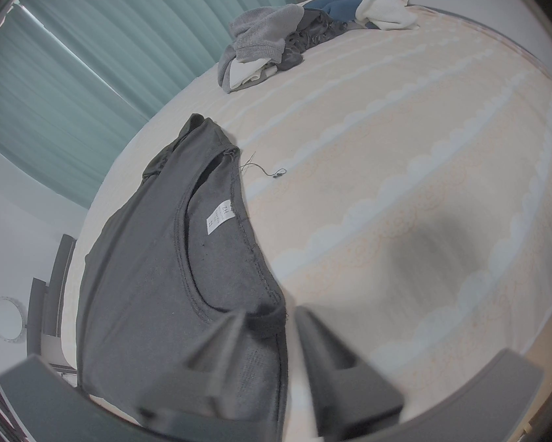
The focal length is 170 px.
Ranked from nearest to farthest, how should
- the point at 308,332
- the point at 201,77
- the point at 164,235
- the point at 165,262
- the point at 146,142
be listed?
1. the point at 308,332
2. the point at 165,262
3. the point at 164,235
4. the point at 146,142
5. the point at 201,77

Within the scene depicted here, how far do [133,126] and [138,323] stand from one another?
5.878ft

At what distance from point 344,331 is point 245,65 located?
393 millimetres

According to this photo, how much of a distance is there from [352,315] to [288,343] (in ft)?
0.160

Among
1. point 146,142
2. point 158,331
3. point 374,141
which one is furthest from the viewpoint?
point 146,142

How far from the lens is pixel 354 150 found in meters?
0.123

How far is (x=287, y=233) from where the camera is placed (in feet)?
0.391

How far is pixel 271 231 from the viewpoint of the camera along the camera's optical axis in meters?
0.125

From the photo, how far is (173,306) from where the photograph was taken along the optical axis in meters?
0.154

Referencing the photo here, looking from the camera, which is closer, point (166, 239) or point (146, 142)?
point (166, 239)

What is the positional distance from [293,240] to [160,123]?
2.639 feet

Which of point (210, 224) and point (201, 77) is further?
point (201, 77)

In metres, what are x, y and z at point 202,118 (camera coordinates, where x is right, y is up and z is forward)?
(-0.122, 0.173, 0.245)

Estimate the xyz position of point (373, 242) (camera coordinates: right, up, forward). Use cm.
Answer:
(5.7, -1.2, 9.2)

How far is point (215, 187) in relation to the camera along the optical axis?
16.8 cm

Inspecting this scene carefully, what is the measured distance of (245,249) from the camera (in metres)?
0.124

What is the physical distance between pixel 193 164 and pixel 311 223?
0.201 meters

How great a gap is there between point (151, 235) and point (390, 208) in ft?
0.986

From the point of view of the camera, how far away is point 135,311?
0.176 m

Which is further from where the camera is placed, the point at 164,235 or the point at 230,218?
the point at 164,235

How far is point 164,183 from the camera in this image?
0.777 feet

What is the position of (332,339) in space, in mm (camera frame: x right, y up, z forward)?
(34, -69, 86)

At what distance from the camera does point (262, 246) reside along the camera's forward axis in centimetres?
12.3
